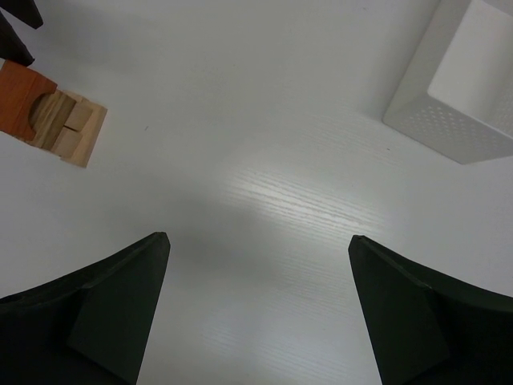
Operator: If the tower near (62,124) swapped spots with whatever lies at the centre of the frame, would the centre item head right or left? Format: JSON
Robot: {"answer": "left"}
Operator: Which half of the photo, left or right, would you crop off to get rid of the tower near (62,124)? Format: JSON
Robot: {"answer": "left"}
